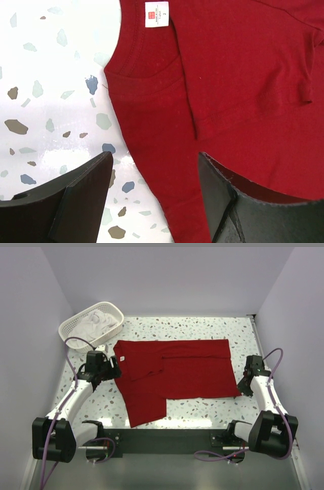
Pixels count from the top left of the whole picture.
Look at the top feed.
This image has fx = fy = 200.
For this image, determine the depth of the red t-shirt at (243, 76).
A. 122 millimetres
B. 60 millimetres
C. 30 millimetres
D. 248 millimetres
D.

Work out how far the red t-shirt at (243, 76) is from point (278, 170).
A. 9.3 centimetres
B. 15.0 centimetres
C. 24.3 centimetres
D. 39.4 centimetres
B.

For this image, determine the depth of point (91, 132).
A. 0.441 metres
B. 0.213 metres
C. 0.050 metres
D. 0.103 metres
B.

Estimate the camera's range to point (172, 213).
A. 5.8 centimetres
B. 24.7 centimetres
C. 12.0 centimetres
B.

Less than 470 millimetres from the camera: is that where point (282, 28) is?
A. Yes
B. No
A.

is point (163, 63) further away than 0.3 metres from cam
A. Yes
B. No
B.

